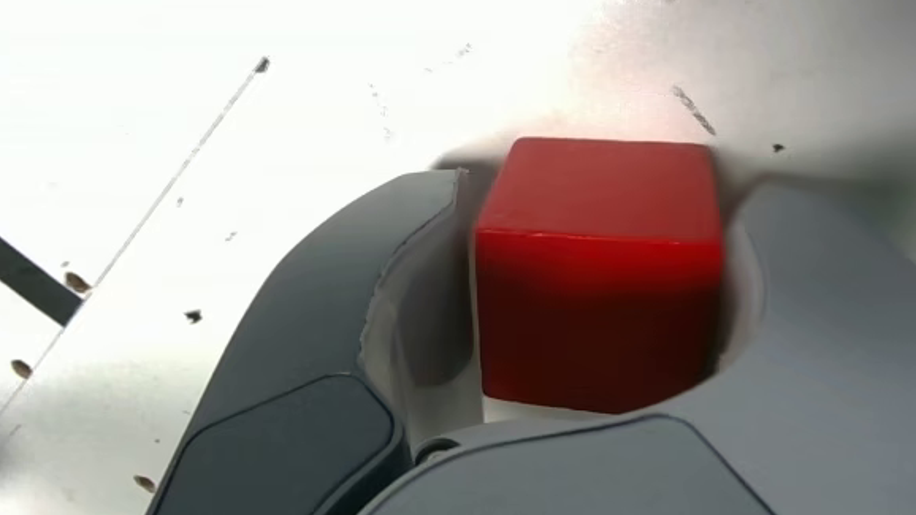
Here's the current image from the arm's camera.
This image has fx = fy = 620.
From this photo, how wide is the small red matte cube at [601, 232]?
4.0 cm.
